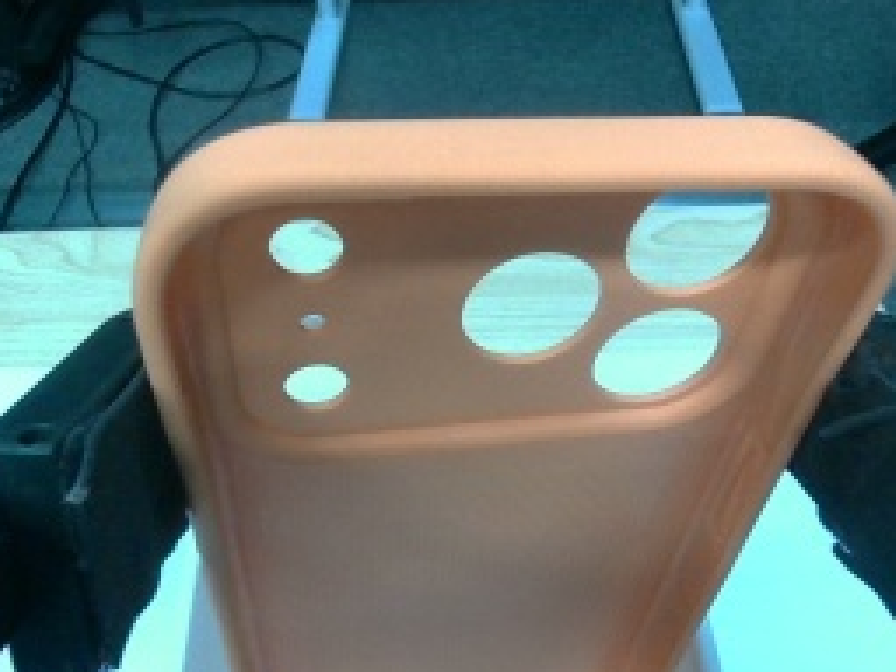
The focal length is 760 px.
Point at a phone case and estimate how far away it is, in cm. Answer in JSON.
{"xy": [502, 460], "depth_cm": 8.8}
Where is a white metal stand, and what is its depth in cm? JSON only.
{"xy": [705, 47], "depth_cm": 145.6}
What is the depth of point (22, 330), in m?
0.342
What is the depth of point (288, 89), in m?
1.492
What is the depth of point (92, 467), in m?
0.066
